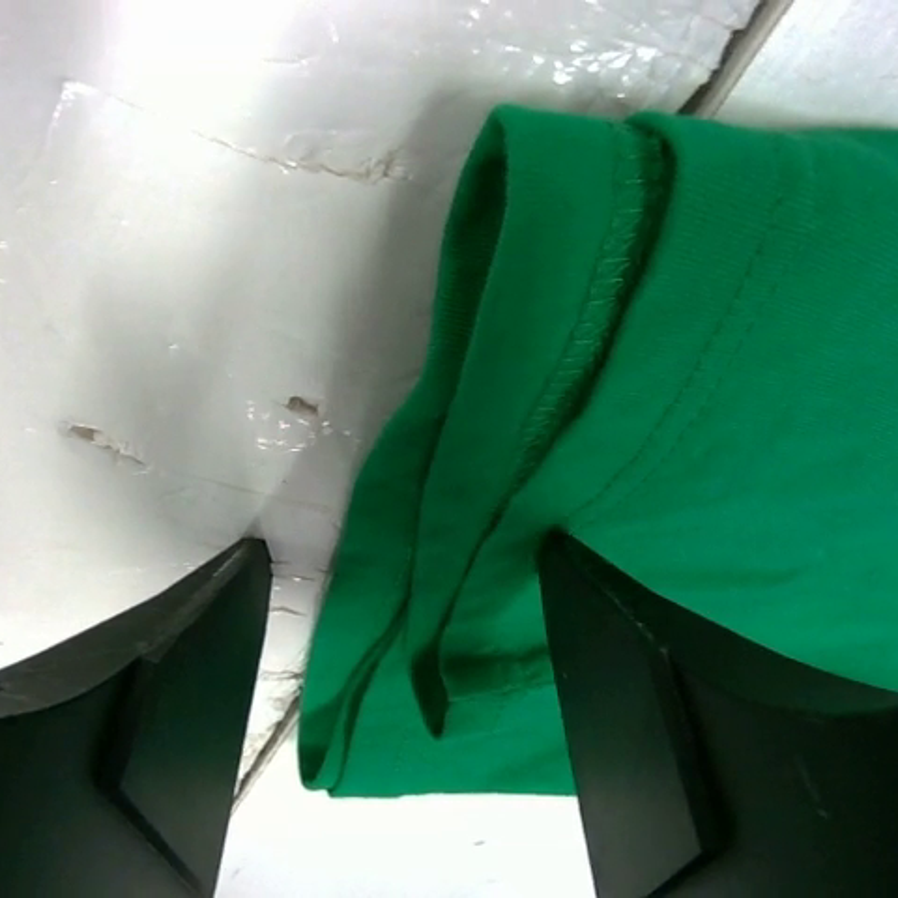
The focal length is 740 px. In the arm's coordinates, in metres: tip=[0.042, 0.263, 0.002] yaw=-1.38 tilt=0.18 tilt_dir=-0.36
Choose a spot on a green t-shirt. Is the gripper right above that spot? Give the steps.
Green t-shirt: pixel (708, 375)
Spot straight below the gripper: (401, 549)
Offset right in the picture ≈ 0.049 m
Offset up in the picture ≈ 0.046 m
Picture right, in the arm's axes = (cos(yaw), sin(yaw)) = (cos(-1.38), sin(-1.38)) = (0.190, -0.982)
Picture up, in the arm's axes = (-sin(yaw), cos(yaw)) = (0.982, 0.190)
Move = offset right × picture right + offset up × picture up = 0.049 × (0.190, -0.982) + 0.046 × (0.982, 0.190) = (0.054, -0.039) m
New position = tip + move = (0.042, 0.263) + (0.054, -0.039) = (0.096, 0.224) m
Distance to move = √(0.054² + (-0.039)²) = 0.067 m
Lined up (within 0.02 m)? 0.067 ≥ 0.02, so no
